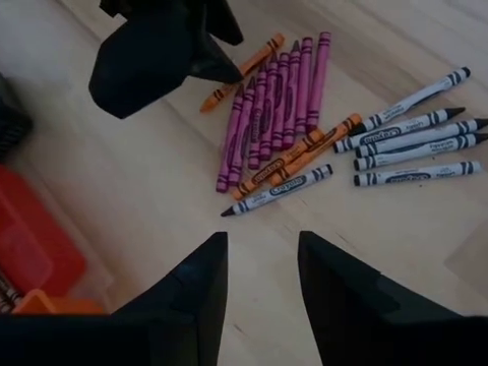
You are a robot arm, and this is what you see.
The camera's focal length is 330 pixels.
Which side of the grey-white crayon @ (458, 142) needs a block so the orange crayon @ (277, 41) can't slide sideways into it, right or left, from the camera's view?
Left.
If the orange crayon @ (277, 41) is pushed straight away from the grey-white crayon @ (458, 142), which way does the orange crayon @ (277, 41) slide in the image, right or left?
Left.
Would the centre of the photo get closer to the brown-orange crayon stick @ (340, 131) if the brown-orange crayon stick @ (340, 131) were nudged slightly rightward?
No.
